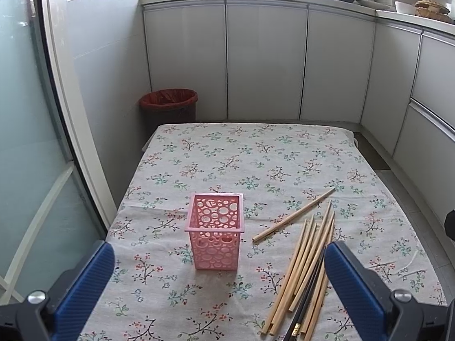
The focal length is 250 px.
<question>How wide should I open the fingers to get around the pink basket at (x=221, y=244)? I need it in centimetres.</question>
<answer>7.3 centimetres</answer>
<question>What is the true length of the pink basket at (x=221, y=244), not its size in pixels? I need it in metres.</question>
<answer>0.118 metres</answer>
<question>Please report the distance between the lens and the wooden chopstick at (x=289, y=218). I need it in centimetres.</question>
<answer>44.9 centimetres</answer>
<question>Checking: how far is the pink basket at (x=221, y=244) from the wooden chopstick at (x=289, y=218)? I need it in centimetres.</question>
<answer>17.5 centimetres</answer>
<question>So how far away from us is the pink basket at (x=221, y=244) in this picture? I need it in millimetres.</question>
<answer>330 millimetres</answer>
